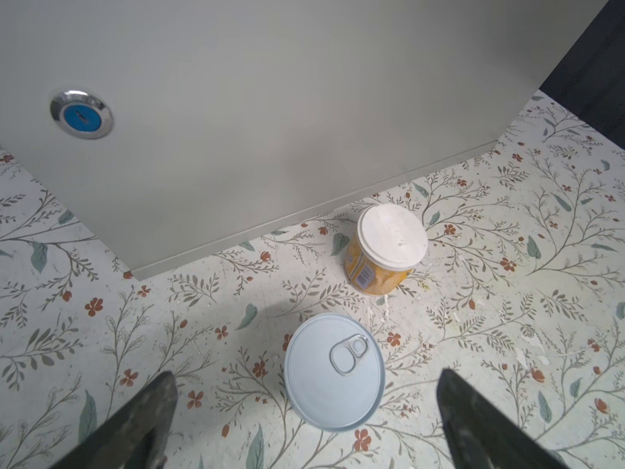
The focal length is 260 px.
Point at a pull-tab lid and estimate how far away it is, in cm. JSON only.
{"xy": [334, 372], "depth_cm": 19.4}
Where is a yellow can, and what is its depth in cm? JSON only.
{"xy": [387, 248], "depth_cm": 23.4}
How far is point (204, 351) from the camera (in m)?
0.248
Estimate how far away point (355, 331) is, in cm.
21.0
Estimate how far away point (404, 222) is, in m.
0.250
